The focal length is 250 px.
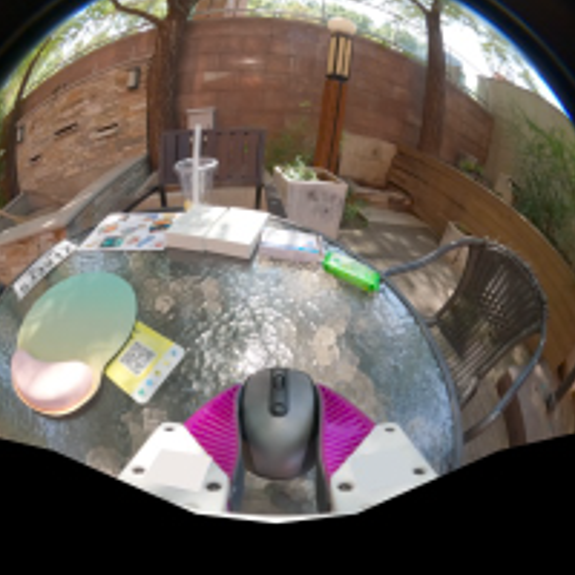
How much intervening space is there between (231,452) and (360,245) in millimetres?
2113

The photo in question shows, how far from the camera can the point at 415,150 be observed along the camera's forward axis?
8.584 ft

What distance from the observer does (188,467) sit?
0.207 feet

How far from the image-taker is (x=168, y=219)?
1.534 feet

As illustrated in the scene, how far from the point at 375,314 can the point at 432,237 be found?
2758 mm

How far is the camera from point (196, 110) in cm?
226.2

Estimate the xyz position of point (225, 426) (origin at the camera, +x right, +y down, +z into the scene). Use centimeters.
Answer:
(-2.5, 5.8, 9.1)

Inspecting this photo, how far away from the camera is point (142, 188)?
192.7 centimetres

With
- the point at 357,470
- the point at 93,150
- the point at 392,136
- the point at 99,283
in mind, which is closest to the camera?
the point at 357,470

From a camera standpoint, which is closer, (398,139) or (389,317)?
(389,317)

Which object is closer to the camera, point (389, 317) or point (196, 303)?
point (196, 303)

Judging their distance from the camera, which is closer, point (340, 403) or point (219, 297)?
point (340, 403)

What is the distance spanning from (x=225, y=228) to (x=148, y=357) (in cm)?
25.0

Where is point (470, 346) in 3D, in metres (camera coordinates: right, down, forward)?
(0.668, 0.206, 0.713)

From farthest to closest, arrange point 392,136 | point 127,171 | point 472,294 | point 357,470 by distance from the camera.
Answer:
point 392,136 → point 127,171 → point 472,294 → point 357,470

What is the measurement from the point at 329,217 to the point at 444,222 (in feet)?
5.429

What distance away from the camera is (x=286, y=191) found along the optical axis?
5.099ft

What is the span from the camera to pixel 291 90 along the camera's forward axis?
243.7cm

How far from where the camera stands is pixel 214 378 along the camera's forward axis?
0.233 metres

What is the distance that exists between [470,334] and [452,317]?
0.329ft

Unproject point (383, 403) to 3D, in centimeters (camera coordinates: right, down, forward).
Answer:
(10.3, 12.1, 23.0)

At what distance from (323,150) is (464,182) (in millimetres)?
1569

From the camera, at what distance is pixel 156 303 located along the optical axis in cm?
29.6
